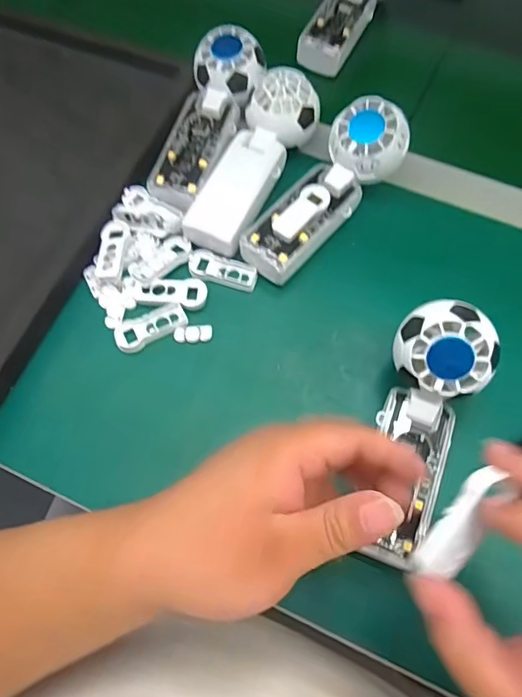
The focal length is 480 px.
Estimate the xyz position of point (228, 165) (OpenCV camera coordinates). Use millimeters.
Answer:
(-27, -151, 398)

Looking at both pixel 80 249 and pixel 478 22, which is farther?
pixel 478 22

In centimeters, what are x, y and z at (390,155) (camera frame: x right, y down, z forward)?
(10.3, -15.3, 38.5)

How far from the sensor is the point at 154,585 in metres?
0.211

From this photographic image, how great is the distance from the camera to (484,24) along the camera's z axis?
744mm

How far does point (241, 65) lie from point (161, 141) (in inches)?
3.73

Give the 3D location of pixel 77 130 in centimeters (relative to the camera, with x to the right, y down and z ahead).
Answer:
(-16.7, -19.8, 44.2)

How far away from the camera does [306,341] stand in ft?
1.242

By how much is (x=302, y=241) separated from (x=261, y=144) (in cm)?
9.3

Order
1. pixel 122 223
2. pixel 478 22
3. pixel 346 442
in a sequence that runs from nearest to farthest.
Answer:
pixel 346 442 → pixel 122 223 → pixel 478 22

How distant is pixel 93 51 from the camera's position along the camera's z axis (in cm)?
47.6

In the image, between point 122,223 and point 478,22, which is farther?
point 478,22

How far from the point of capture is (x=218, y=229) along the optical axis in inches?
14.99

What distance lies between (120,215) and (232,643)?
0.327 metres

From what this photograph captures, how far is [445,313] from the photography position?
0.989 feet

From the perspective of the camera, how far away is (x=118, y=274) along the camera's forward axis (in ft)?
1.259

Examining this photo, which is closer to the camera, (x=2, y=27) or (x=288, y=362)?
(x=288, y=362)

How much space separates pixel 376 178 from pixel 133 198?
7.98 inches

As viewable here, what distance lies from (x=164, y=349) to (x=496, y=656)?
0.272 meters

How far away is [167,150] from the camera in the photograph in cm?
40.8

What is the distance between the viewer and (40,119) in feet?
1.445

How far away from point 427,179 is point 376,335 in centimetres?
14.7

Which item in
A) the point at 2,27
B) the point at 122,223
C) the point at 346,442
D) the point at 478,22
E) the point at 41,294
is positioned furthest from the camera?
the point at 478,22
